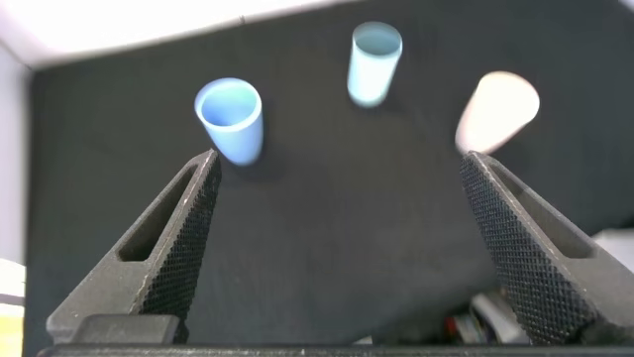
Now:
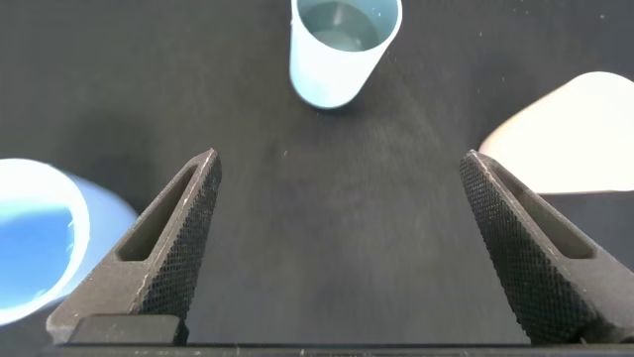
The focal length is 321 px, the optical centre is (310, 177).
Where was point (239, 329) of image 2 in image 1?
[304, 204]
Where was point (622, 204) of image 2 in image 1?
[552, 177]
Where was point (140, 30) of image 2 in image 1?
[273, 63]
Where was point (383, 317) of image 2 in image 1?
[390, 212]
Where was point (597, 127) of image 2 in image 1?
[501, 101]
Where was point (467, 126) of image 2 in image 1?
[447, 123]
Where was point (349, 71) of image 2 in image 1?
[377, 73]
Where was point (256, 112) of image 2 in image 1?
[326, 104]
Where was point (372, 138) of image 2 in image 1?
[390, 122]
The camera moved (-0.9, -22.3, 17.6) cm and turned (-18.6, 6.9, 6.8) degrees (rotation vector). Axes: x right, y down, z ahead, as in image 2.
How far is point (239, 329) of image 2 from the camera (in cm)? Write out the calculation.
Match in image 1: (304, 204)
Lens distortion: small
Corrected for the turn = (304, 204) rotated by (18.6, -6.9, -6.8) degrees = (261, 101)
Disparity in y = 101 - 329 = -228 px
Pixels from centre = 101 - 177 = -76 px
Depth = (focal length * move down - pixels from centre * move ahead) / disparity = (321 * (-22.3) - (-76) * 17.6) / (-228) = (-7158.3 - (-1337.6)) / (-228) = -5820.7 / (-228) = 25.5 cm
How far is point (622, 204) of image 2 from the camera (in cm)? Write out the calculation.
Match in image 1: (552, 177)
Lens distortion: small
Corrected for the turn = (552, 177) rotated by (18.6, -6.9, -6.8) degrees = (502, 47)
Disparity in y = 47 - 204 = -157 px
Pixels from centre = 47 - 177 = -130 px
Depth = (focal length * move down - pixels from centre * move ahead) / disparity = (321 * (-22.3) - (-130) * 17.6) / (-157) = (-7158.3 - (-2288)) / (-157) = -4870.3 / (-157) = 31.0 cm
